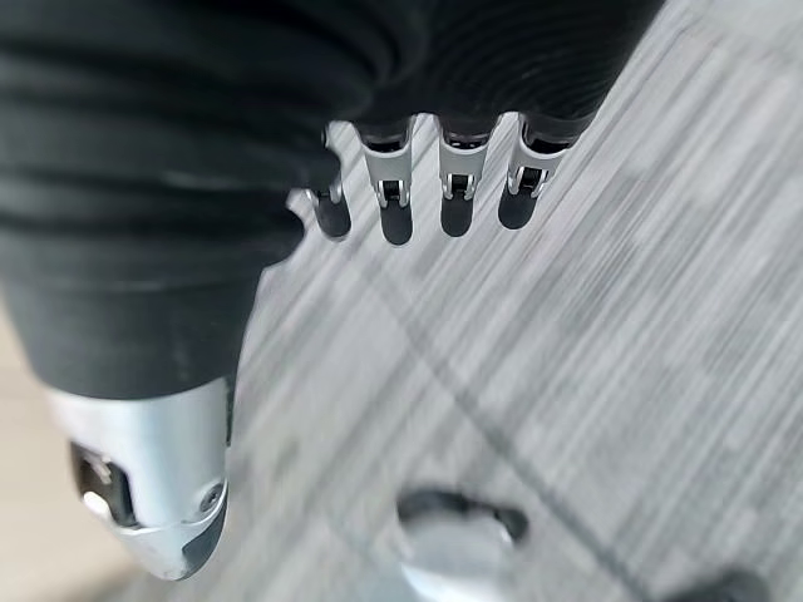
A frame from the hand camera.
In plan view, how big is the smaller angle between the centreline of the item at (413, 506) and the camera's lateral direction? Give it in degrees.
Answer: 4
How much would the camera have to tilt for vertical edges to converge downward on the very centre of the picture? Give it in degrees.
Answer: 16
